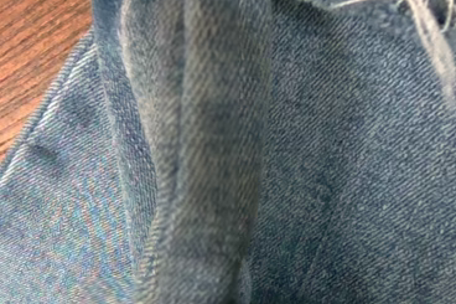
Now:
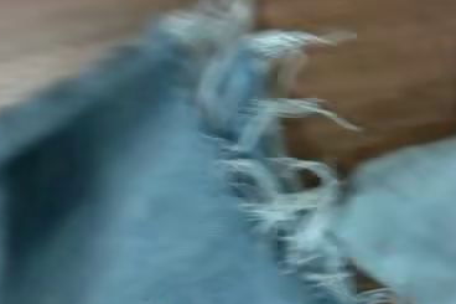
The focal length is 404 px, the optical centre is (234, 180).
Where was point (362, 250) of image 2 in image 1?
out of view
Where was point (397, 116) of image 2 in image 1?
out of view
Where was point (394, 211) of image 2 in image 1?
out of view
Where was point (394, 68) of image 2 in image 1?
out of view
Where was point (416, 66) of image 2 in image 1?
out of view
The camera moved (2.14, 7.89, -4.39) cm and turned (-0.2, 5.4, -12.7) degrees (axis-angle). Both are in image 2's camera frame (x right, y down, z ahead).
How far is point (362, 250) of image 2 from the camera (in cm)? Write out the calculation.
Match in image 1: out of view, so can't triangulate
Depth by eye ≈ 12.0 cm
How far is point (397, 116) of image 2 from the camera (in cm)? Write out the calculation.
Match in image 1: out of view, so can't triangulate
Depth by eye ≈ 12.5 cm
